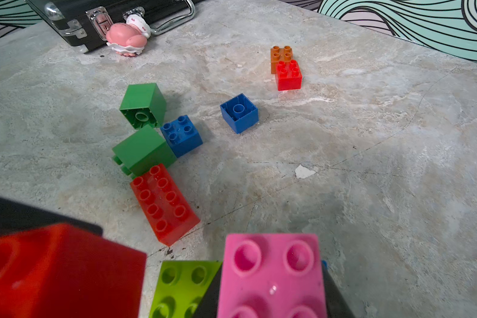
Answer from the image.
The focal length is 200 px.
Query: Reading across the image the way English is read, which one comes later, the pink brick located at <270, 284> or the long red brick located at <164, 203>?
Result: The pink brick
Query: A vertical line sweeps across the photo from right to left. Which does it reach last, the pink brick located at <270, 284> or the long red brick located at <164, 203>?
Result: The long red brick
